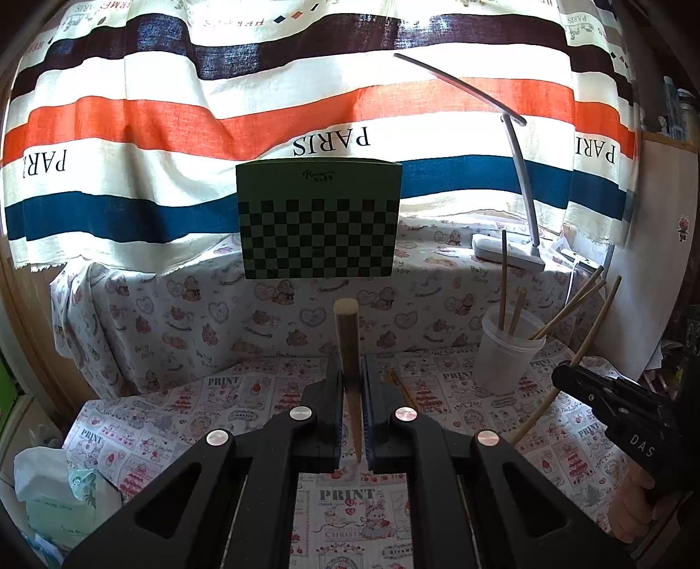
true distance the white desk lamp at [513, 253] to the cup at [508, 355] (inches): 7
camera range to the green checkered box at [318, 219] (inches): 11
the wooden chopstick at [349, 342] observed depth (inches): 4
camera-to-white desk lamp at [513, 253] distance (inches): 15
